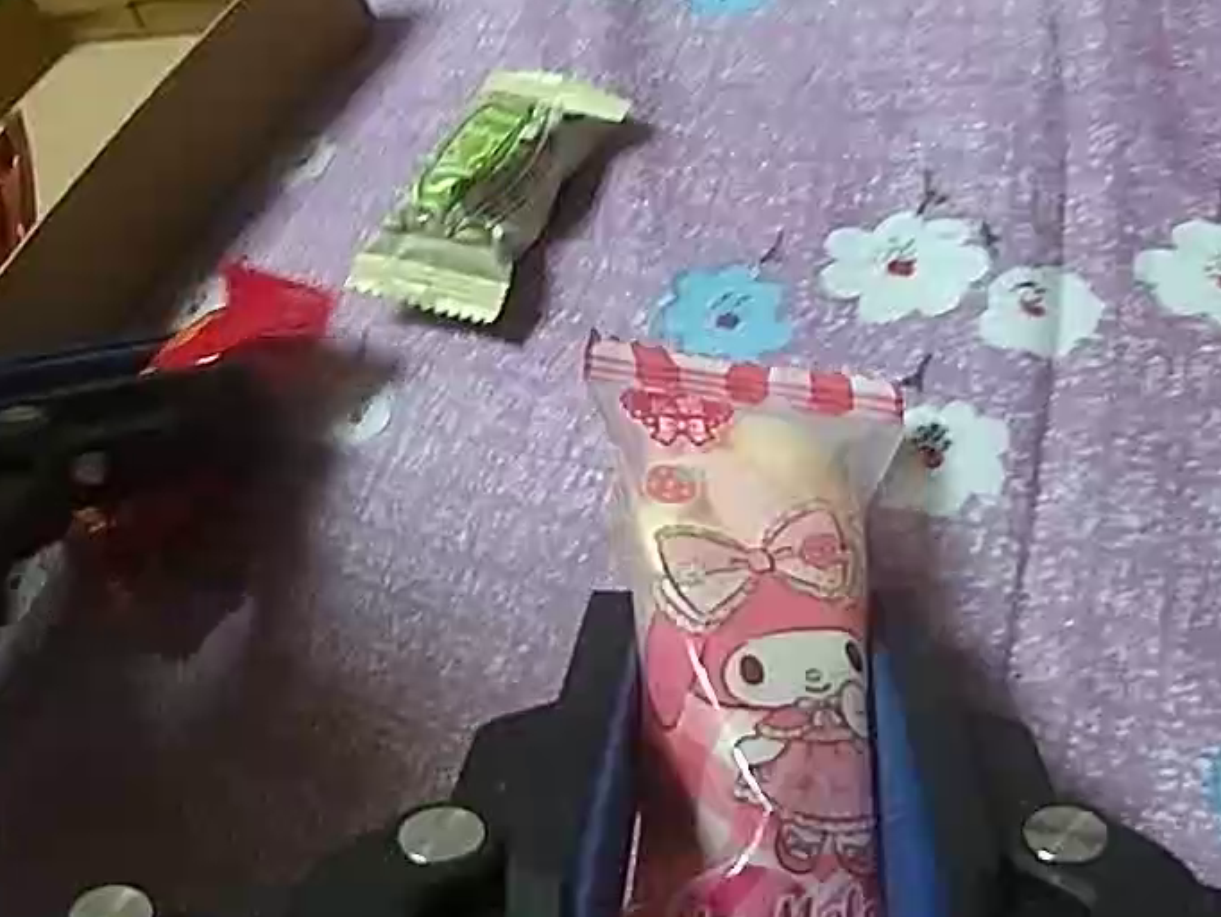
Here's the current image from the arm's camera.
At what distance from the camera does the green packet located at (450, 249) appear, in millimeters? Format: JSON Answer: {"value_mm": 189}
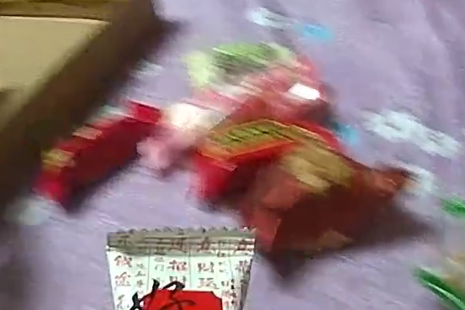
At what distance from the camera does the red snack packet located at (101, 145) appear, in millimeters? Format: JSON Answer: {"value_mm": 250}
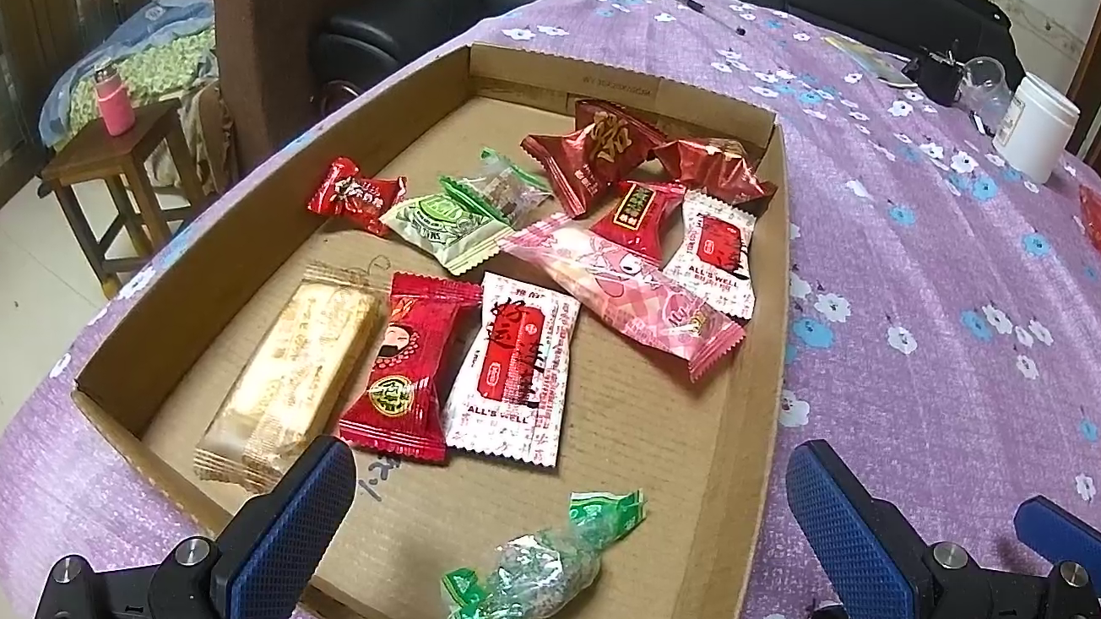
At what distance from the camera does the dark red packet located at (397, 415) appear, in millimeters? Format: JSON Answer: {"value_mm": 149}
